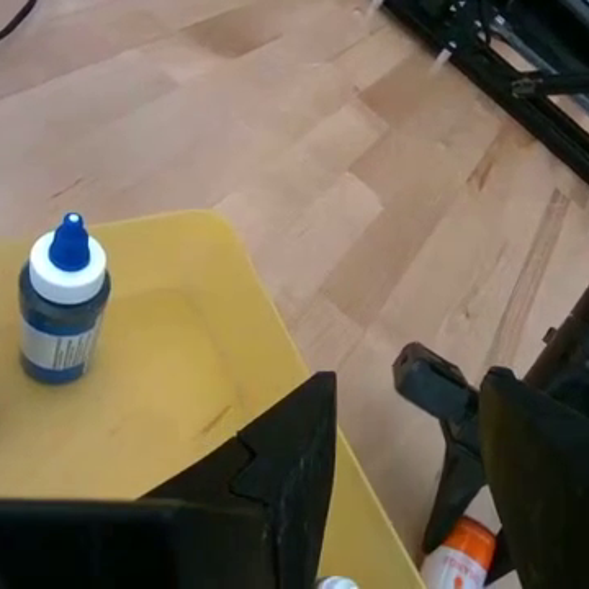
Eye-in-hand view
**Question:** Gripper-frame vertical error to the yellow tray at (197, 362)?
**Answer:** 8.7 centimeters down

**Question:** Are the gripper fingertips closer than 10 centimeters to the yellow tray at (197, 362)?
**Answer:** Nope

